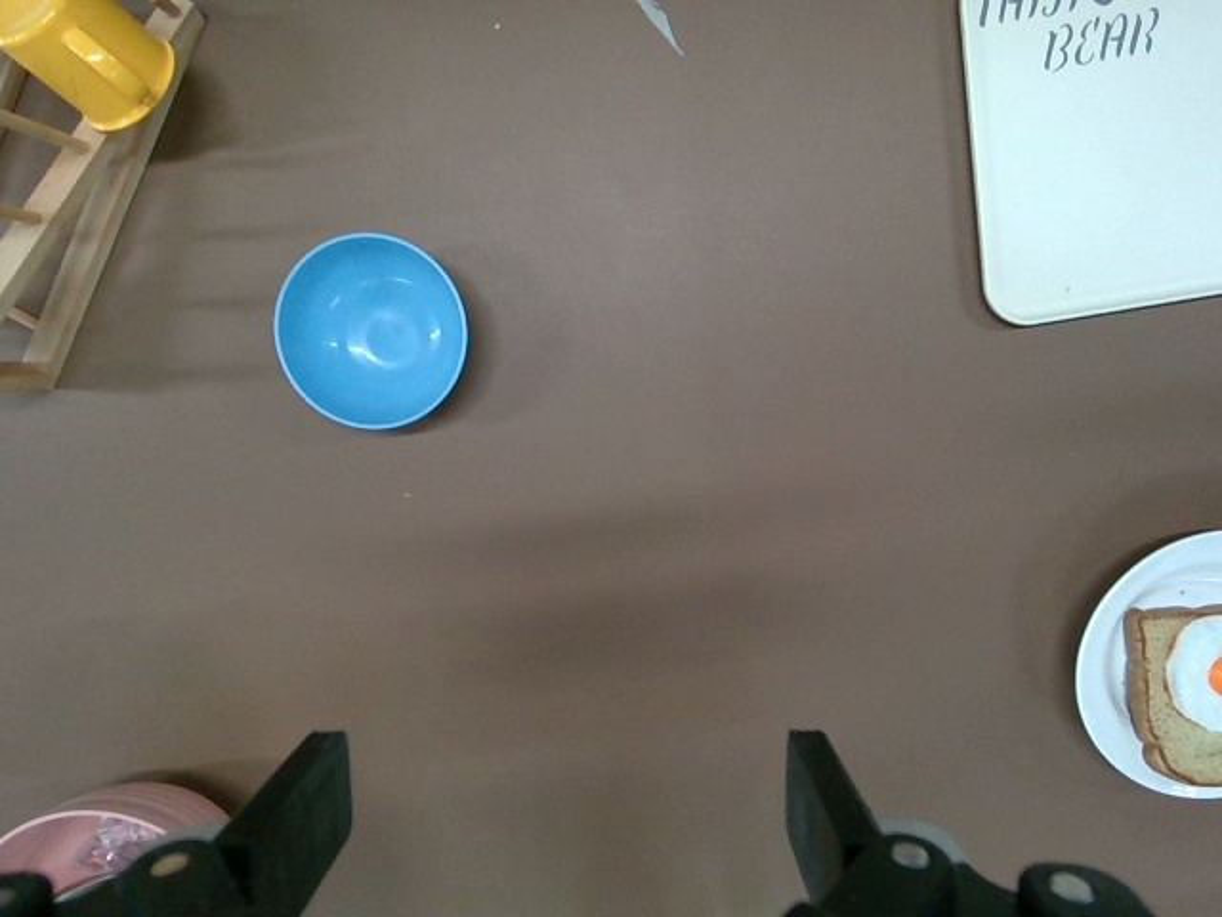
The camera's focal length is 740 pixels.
how wide the blue bowl is in inches?
Answer: Probably around 5 in.
